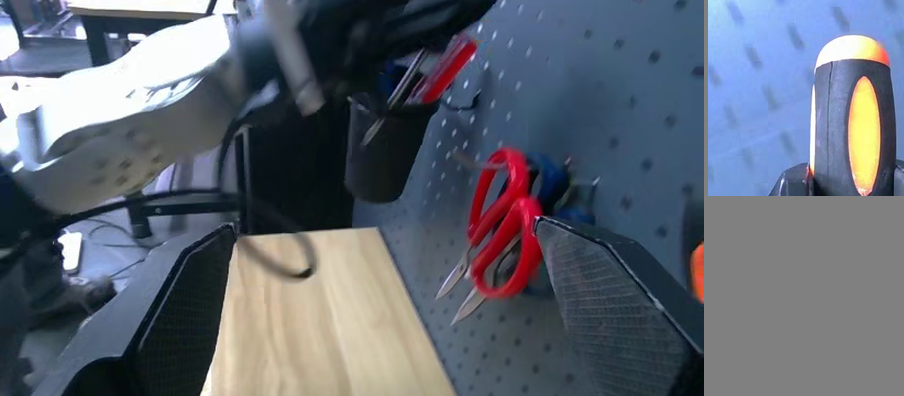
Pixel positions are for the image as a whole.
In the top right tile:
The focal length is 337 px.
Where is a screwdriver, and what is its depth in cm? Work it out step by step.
Location: (852, 151)
Edge pixels: (814, 180), (892, 182)
Apparent size = √((892 - 814)² + (182 - 180)²) = 78 px
True size ≈ 2.0 cm
Distance = focal length · true size / apparent size = 337 · 2.0 / 78 = 8.6 cm
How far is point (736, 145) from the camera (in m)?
0.18
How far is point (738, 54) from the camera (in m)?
0.18
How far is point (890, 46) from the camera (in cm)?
16.9
